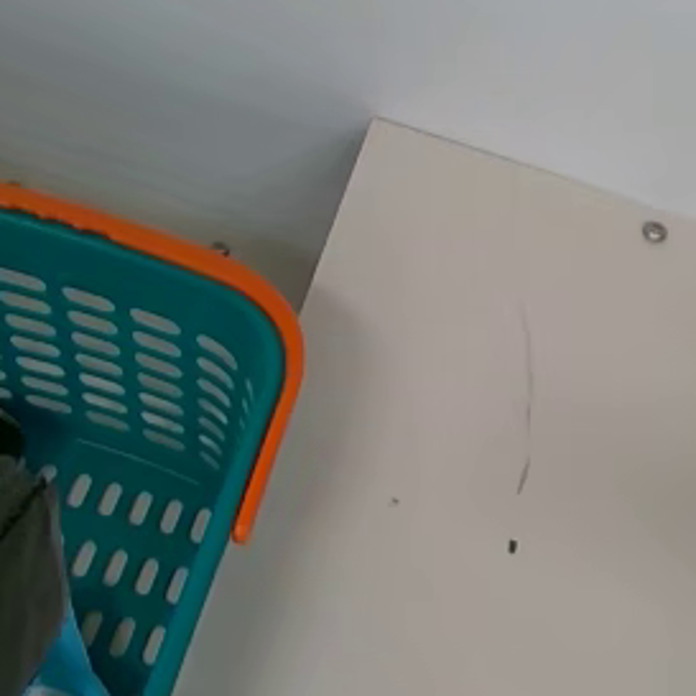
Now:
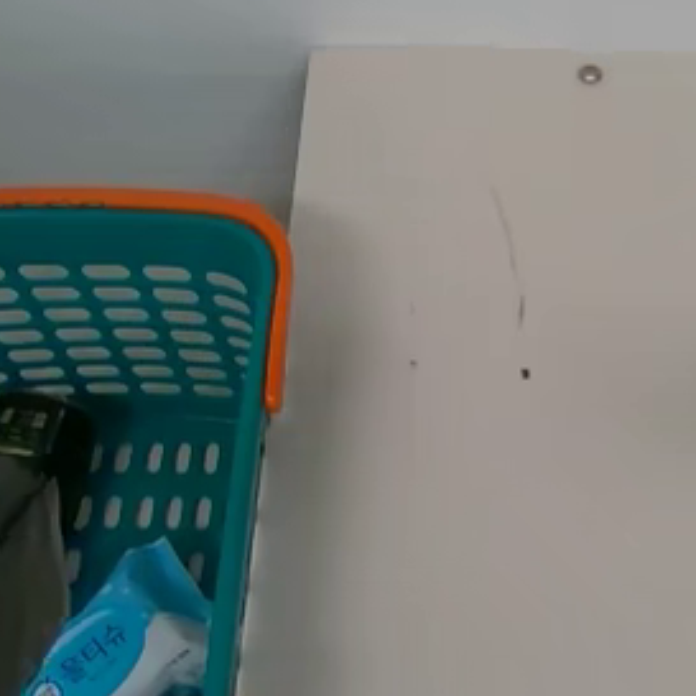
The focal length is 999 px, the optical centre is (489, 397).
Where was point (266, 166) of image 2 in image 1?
[284, 210]
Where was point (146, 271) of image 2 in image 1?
[132, 312]
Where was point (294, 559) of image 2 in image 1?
[210, 694]
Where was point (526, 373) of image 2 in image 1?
[511, 545]
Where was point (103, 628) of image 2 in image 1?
out of view
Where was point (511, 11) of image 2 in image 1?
[592, 144]
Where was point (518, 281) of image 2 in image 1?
[527, 438]
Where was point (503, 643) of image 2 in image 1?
out of view
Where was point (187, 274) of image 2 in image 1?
[176, 328]
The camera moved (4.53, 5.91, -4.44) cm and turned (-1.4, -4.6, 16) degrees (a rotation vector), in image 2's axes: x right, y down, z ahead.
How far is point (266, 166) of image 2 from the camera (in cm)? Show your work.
Same point in image 1: (284, 210)
Lens distortion: small
With the camera's turn undone = (284, 210) rotated by (1.4, 4.6, -16) degrees = (318, 240)
Shift in y = 240 - 166 = 74 px
Pixels from centre = 240 - 397 = -157 px
Depth = (focal length · move down - pixels from centre · move ahead) / shift = (999 · 5.91 - (-157) · (-4.44)) / 74 = (5904.09 - 697.08) / 74 = 5207.01 / 74 = 70.4 cm
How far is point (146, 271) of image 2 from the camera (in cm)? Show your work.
Same point in image 1: (132, 312)
Lens distortion: small
With the camera's turn undone = (132, 312) rotated by (1.4, 4.6, -16) degrees = (206, 379)
Shift in y = 379 - 271 = 108 px
Pixels from centre = 379 - 397 = -18 px
Depth = (focal length · move down - pixels from centre · move ahead) / shift = (999 · 5.91 - (-18) · (-4.44)) / 108 = (5904.09 - 79.92) / 108 = 5824.17 / 108 = 53.9 cm
